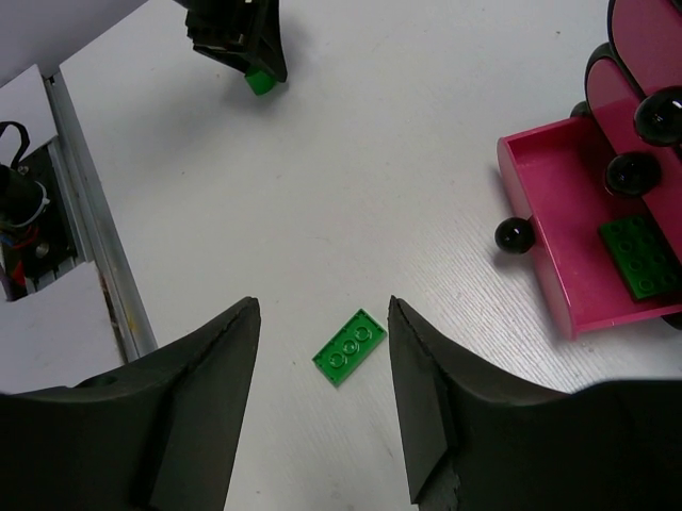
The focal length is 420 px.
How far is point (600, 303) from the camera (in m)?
0.323
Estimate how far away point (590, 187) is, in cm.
35.2
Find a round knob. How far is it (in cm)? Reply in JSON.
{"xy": [659, 112], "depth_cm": 21.3}
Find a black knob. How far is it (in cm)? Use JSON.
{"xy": [515, 236], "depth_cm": 32.8}
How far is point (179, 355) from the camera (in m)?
0.093
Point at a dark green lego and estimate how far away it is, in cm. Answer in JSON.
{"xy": [647, 263], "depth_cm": 30.9}
